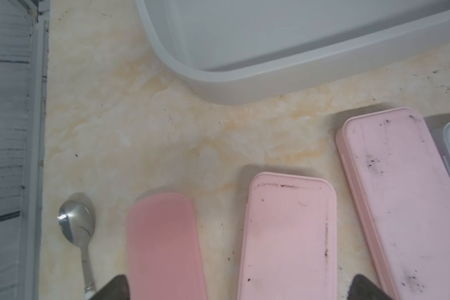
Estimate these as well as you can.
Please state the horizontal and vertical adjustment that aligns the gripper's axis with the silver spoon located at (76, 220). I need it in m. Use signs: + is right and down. [-0.167, 0.083]
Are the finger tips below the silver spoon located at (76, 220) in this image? Yes
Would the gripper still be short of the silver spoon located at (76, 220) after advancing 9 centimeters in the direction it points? Yes
